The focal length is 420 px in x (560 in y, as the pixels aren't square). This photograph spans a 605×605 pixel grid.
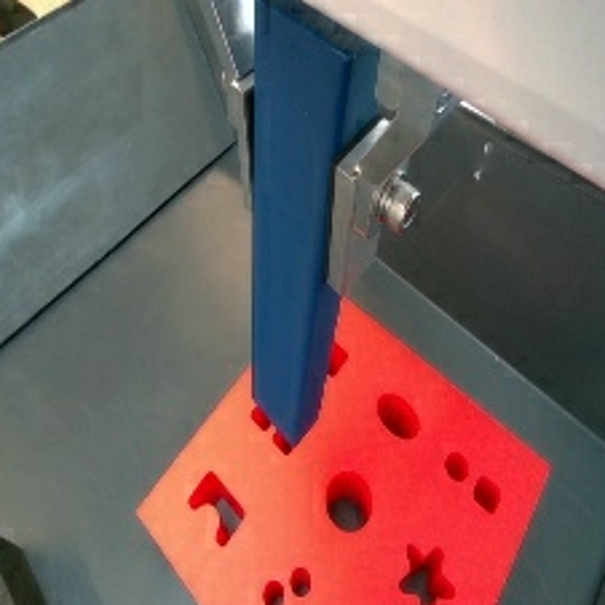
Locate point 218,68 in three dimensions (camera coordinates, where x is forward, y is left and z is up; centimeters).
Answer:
(56.6, 11.5, 23.9)

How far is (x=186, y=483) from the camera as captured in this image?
0.324 m

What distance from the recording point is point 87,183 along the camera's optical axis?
19.46 inches

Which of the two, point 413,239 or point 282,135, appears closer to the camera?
point 282,135

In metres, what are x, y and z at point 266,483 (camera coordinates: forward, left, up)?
(0.323, 0.028, -0.106)

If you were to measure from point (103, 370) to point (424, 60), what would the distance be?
43.2 cm

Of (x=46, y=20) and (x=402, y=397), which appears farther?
(x=46, y=20)

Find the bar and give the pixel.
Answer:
[298,242]

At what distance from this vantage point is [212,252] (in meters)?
0.501

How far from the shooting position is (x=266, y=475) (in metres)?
0.326

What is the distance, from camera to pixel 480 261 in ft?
1.346

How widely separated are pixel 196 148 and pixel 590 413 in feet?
1.639

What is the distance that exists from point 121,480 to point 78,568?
0.062 m

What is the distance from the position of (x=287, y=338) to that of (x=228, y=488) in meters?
0.188

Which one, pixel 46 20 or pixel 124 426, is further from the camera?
pixel 46 20

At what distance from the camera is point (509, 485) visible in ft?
1.047

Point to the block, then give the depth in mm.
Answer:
[378,520], 309 mm

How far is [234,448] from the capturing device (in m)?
0.336

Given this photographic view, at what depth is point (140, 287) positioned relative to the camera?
1.573 feet
